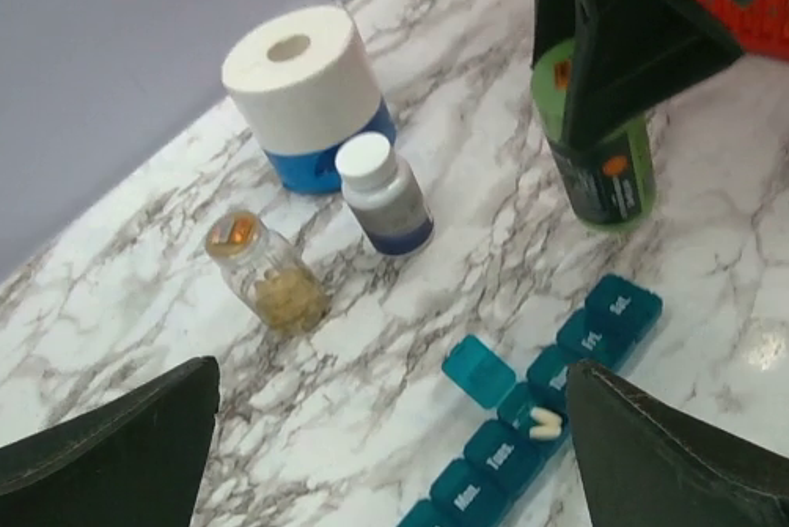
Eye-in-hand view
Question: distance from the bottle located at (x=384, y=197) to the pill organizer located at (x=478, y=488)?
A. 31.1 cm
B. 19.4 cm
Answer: B

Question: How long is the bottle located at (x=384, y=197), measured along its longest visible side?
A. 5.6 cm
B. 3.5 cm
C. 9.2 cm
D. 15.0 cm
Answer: C

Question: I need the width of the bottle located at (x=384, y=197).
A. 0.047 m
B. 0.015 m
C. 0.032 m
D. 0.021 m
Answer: A

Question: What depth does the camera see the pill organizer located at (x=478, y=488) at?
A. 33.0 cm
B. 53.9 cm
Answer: A

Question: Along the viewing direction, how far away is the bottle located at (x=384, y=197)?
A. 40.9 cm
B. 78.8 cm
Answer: A

